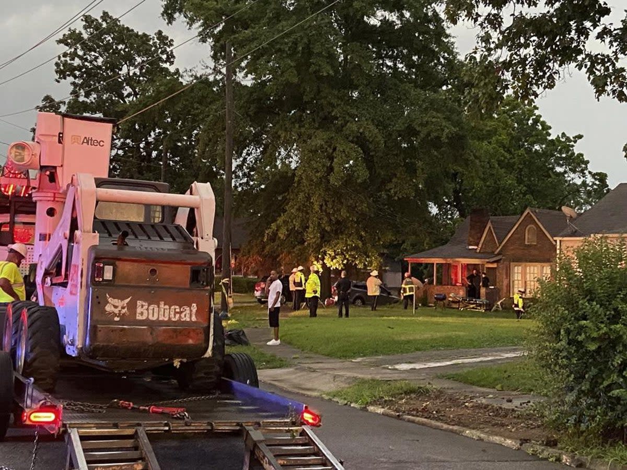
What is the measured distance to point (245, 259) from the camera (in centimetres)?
4294

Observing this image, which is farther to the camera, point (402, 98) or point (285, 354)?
point (402, 98)

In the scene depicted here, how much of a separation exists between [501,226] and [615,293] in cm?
3737

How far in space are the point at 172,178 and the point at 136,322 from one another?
48510mm

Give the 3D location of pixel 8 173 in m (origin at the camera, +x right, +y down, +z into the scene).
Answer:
(-4.31, -0.87, 11.84)

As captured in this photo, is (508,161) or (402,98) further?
(508,161)

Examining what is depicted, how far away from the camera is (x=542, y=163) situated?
187 ft

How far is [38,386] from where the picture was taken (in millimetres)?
7824

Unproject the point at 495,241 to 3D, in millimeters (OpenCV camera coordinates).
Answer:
(9695, 320, 44688)

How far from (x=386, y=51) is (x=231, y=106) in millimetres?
12778

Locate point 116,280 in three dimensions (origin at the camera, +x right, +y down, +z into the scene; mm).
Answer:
(-1721, 394, 7324)

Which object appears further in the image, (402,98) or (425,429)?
(402,98)

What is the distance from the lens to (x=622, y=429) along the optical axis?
8.80 meters

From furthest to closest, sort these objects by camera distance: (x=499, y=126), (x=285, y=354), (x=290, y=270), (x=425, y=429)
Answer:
(x=499, y=126)
(x=290, y=270)
(x=285, y=354)
(x=425, y=429)

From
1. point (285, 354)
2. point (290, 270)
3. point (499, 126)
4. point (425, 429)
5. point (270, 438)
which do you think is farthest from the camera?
point (499, 126)

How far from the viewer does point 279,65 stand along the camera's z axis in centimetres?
3534

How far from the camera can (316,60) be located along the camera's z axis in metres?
34.8

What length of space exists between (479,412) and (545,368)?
2.01 meters

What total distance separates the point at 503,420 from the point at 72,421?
6.12 meters

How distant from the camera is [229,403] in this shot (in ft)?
25.8

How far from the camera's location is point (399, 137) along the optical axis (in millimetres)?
37594

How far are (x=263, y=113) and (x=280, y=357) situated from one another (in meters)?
22.9

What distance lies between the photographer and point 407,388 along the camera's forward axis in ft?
42.7
